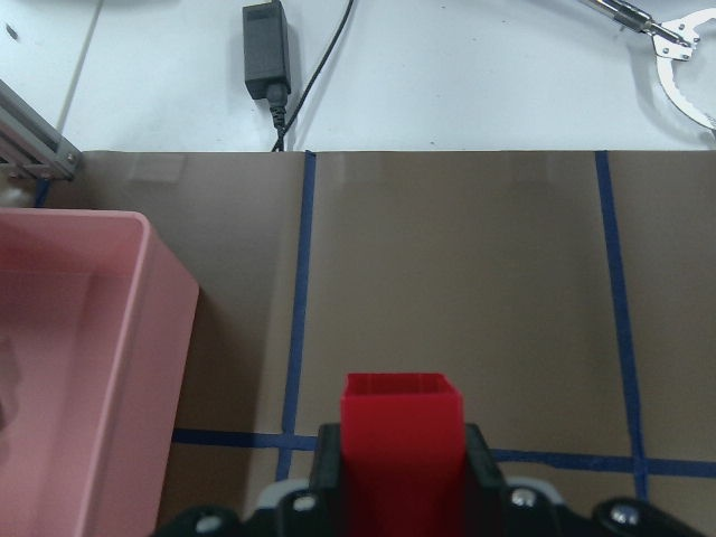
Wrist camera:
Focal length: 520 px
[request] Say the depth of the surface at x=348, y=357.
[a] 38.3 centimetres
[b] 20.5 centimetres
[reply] [a]
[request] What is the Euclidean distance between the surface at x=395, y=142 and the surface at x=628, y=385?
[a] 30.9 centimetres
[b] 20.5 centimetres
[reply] [a]
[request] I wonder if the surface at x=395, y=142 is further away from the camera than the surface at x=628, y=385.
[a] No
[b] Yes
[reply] [b]
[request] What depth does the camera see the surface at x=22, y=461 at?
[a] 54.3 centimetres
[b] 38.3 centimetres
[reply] [b]
